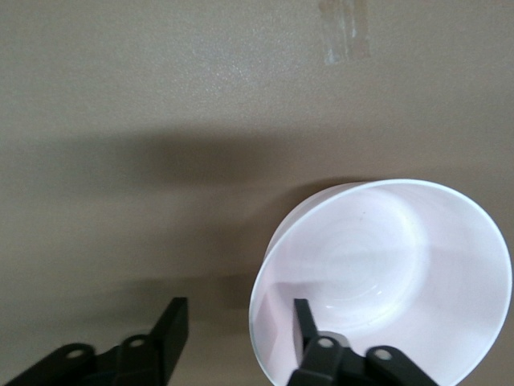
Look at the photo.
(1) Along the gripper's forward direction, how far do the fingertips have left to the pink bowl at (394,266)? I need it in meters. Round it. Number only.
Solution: 0.01
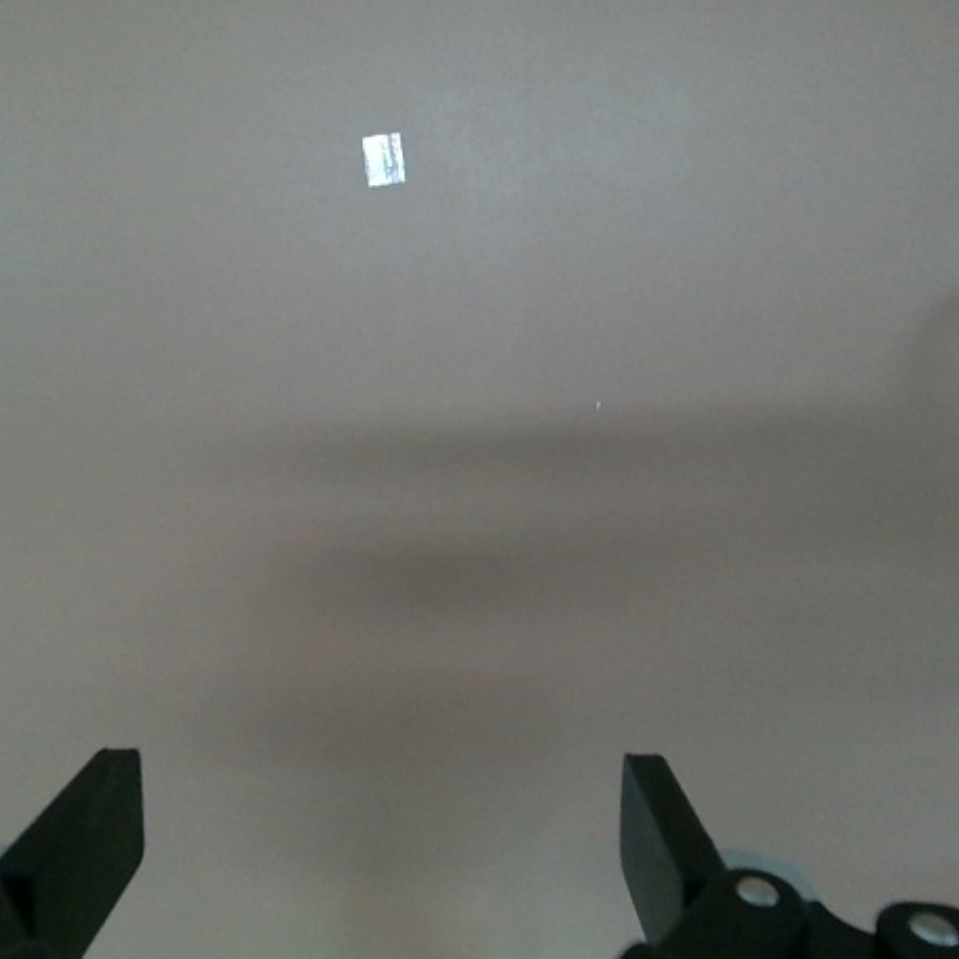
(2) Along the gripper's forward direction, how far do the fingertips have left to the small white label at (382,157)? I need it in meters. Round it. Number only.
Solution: 0.37
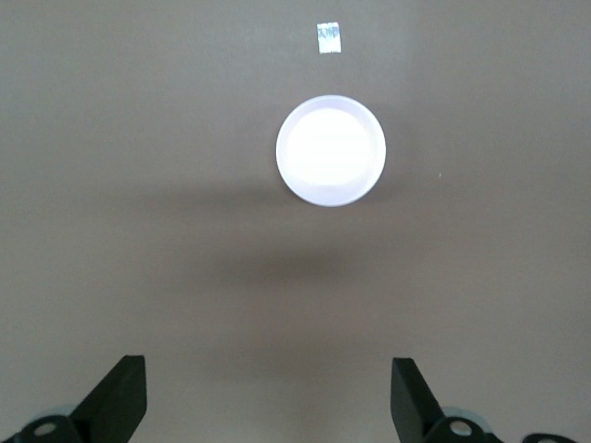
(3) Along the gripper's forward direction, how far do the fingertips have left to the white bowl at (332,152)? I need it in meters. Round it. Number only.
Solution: 0.33
